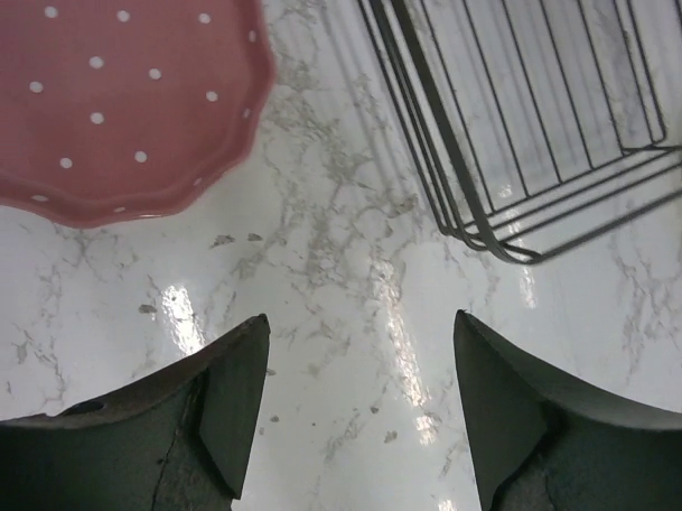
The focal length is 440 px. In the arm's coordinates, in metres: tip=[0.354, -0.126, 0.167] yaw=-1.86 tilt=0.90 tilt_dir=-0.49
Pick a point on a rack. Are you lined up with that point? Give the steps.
Rack: at (526, 123)
Where the gripper would land, going straight down: (306, 296)
Error right in the image: about 0.168 m
Error up in the image: about 0.129 m
Image right, in the arm's axes = (cos(yaw), sin(yaw)) = (cos(-1.86), sin(-1.86)) = (-0.285, -0.958)
Image up, in the arm's axes = (-sin(yaw), cos(yaw)) = (0.958, -0.285)
Move = error right * image right + error up * image up = 0.168 * (-0.285, -0.958) + 0.129 * (0.958, -0.285) = (0.076, -0.198) m
Goal = tip + move = (0.354, -0.126) + (0.076, -0.198) = (0.430, -0.324) m
Distance to move = sqrt(0.076^2 + (-0.198)^2) = 0.212 m
Lined up (within 0.02 m)? 0.212 >= 0.02, so no
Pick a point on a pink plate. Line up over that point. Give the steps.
Pink plate: at (112, 101)
Where the gripper would land, going straight down: (306, 296)
Error right in the image: about -0.115 m
Error up in the image: about 0.117 m
Image right, in the arm's axes = (cos(yaw), sin(yaw)) = (cos(-1.86), sin(-1.86)) = (-0.285, -0.958)
Image up, in the arm's axes = (-sin(yaw), cos(yaw)) = (0.958, -0.285)
Move = error right * image right + error up * image up = -0.115 * (-0.285, -0.958) + 0.117 * (0.958, -0.285) = (0.145, 0.077) m
Goal = tip + move = (0.354, -0.126) + (0.145, 0.077) = (0.499, -0.049) m
Distance to move = sqrt(0.145^2 + 0.077^2) = 0.164 m
Lined up before the move (within 0.02 m)? 0.164 >= 0.02, so no
